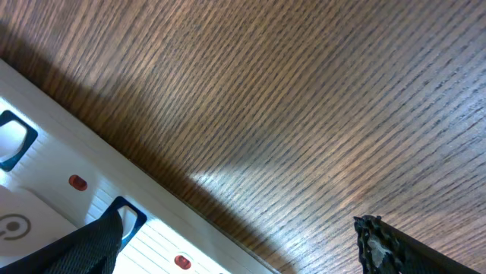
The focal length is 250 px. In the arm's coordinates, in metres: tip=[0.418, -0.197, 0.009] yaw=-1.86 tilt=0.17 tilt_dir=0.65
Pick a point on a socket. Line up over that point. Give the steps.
Socket: pixel (92, 199)
Going straight down, the gripper lands at: (246, 198)
Error right in the picture ≈ -0.061 m
Error up in the picture ≈ 0.007 m
Picture right, in the arm's axes = (cos(yaw), sin(yaw)) = (cos(-1.86), sin(-1.86)) = (-0.285, -0.958)
Picture up, in the arm's axes = (-sin(yaw), cos(yaw)) = (0.958, -0.285)
Move = error right × picture right + error up × picture up = -0.061 × (-0.285, -0.958) + 0.007 × (0.958, -0.285) = (0.024, 0.056) m
Target = tip + move = (0.418, -0.197) + (0.024, 0.056) = (0.442, -0.141) m
Length of the move = √(0.024² + 0.056²) = 0.061 m
Lined up before the move (within 0.02 m)? 0.061 ≥ 0.02, so no
